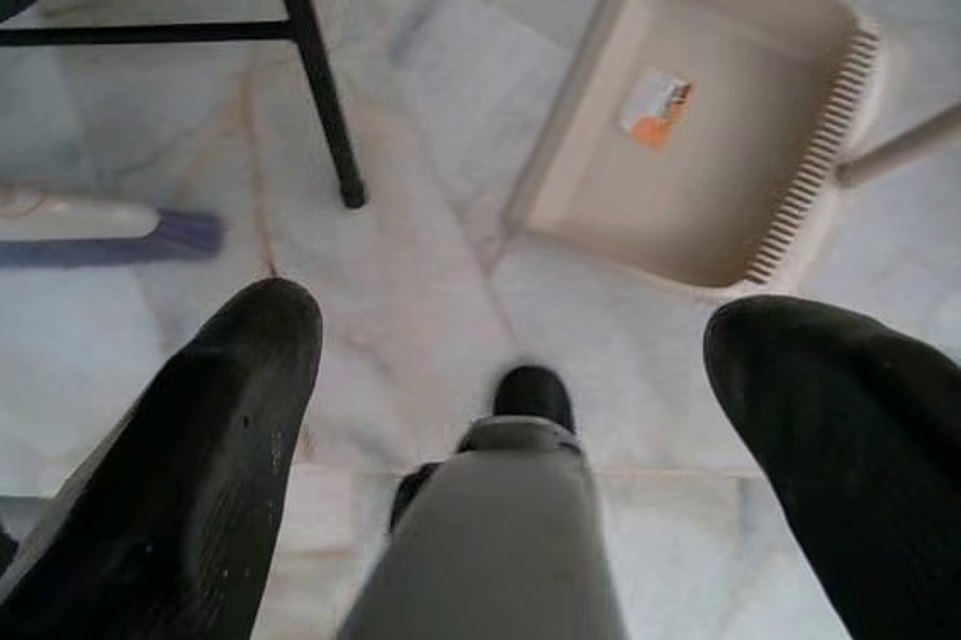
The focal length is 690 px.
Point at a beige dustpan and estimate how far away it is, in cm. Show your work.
Location: (717, 94)
Opposite edges: (573, 70), (834, 173)
Size in pixels = √((834 - 573)² + (173 - 70)²) = 281 px
Physical size ≈ 23.7 cm
Distance from the camera = focal length × physical size / size in pixels = 690 × 23.7 / 281 = 58.2 cm
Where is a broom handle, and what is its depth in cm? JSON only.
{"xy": [939, 134], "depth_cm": 41.5}
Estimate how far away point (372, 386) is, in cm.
65.5
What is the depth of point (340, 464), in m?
0.657
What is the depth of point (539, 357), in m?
0.631
